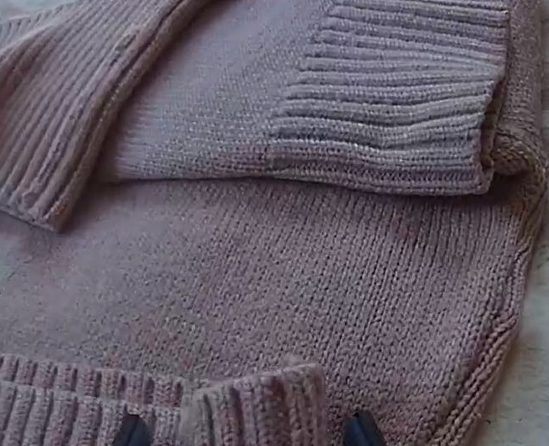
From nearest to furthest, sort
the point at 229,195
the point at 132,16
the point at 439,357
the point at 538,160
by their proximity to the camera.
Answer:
the point at 439,357 < the point at 538,160 < the point at 229,195 < the point at 132,16

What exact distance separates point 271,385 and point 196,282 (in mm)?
57

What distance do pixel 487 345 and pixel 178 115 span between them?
0.437 ft

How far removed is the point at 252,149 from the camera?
0.167m

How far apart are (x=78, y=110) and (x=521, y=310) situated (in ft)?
0.564

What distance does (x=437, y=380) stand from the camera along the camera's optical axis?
0.375 feet

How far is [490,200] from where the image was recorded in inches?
5.72

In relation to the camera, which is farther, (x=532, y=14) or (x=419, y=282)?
(x=532, y=14)

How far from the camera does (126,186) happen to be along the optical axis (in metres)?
0.192

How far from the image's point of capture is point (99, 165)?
19.5cm

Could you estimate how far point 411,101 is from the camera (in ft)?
0.501

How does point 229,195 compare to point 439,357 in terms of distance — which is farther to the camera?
point 229,195

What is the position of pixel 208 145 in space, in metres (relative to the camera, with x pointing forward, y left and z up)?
(0.175, 0.022, 0.027)

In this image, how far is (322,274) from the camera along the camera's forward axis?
14.3 centimetres

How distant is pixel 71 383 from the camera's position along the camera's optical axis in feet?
0.456

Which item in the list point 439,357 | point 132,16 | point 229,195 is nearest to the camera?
point 439,357

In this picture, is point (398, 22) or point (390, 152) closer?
point (390, 152)

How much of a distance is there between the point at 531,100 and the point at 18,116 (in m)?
0.213

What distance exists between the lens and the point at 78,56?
0.221 metres

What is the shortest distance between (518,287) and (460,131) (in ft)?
0.146

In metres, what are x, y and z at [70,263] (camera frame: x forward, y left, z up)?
(0.174, 0.073, -0.013)

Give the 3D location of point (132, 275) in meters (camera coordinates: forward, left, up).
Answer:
(0.160, 0.045, -0.016)

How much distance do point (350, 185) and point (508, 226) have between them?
0.161 feet
